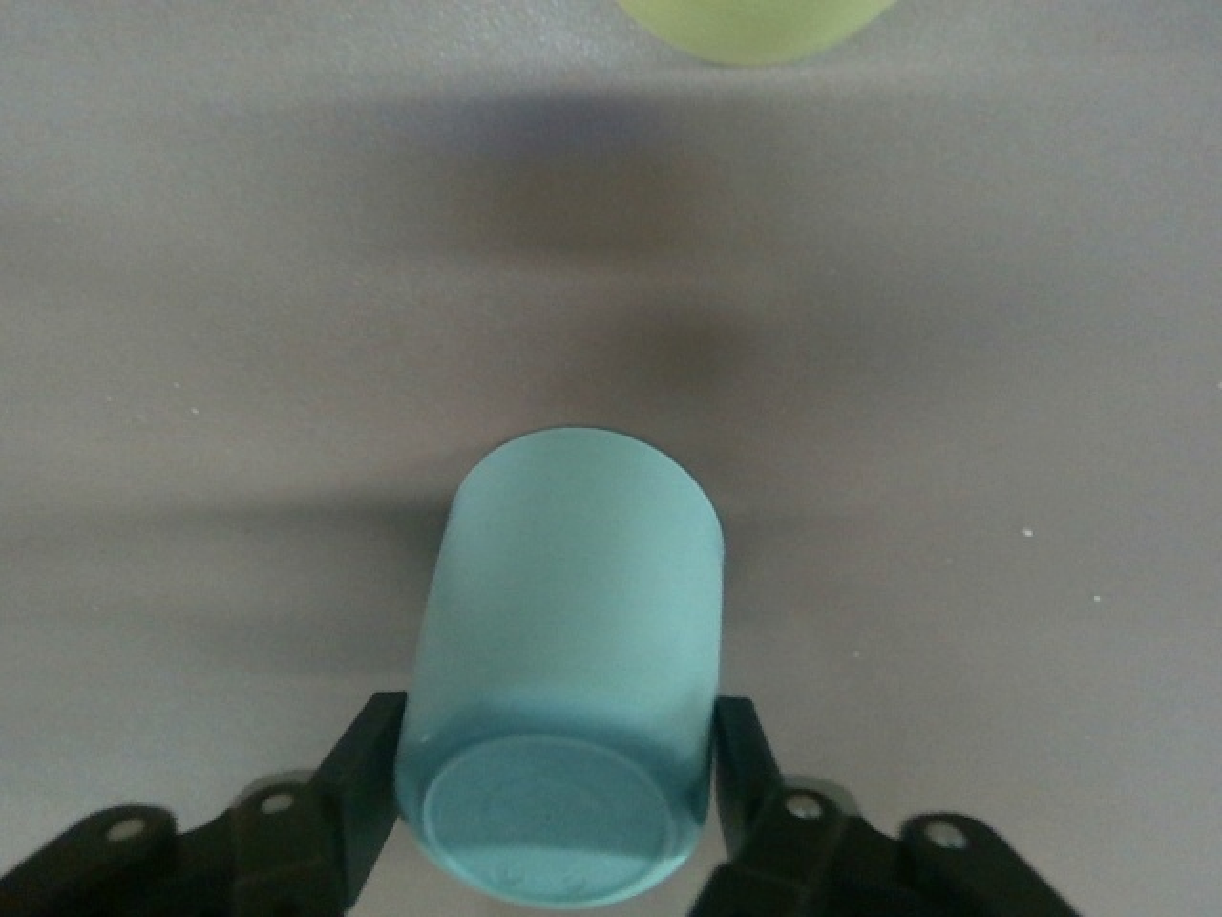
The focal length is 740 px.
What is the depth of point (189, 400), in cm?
18.5
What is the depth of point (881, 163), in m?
0.15
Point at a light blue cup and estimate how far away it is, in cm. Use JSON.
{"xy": [554, 765], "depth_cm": 12.3}
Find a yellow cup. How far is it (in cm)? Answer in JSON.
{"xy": [749, 33], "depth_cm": 14.4}
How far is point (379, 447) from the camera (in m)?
0.19
